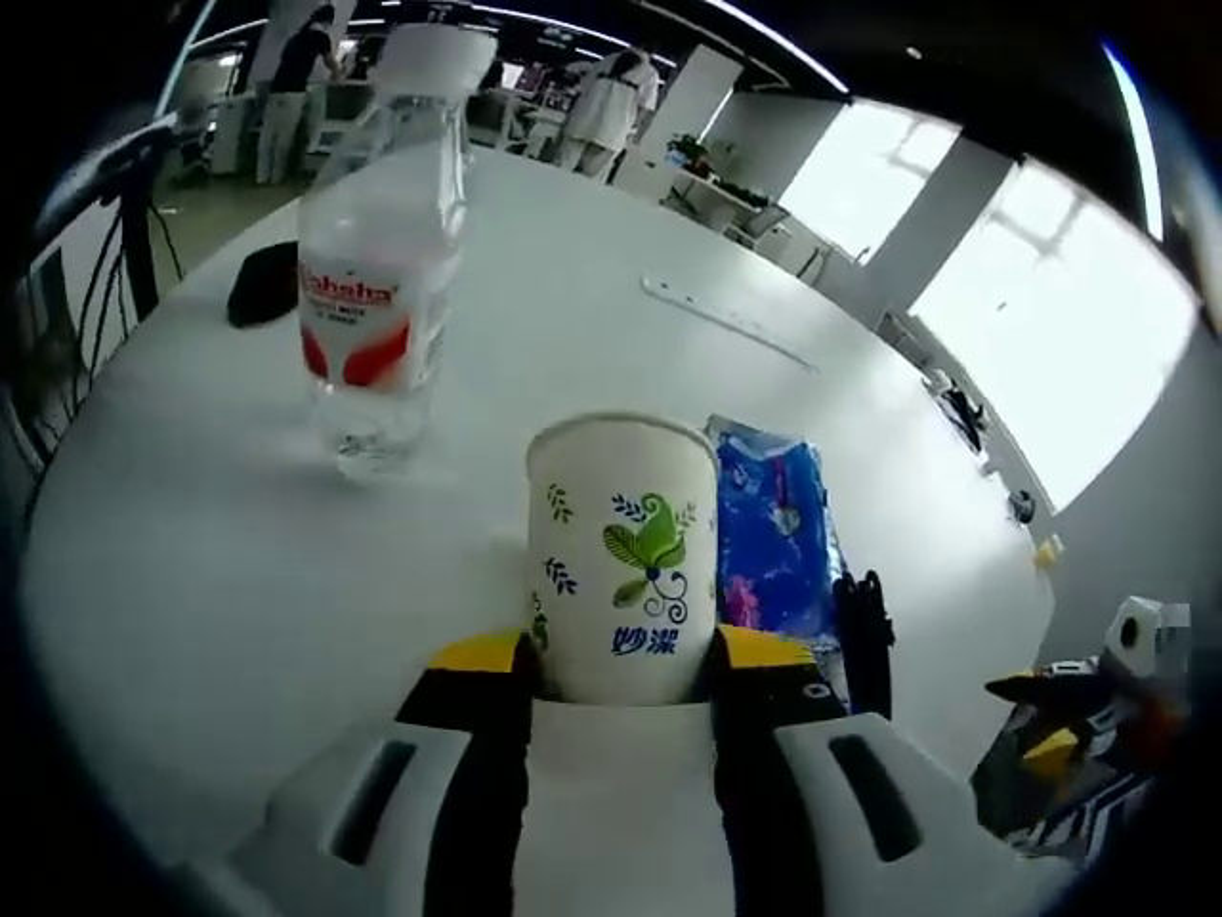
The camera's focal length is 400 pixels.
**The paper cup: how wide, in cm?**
Approximately 5 cm.

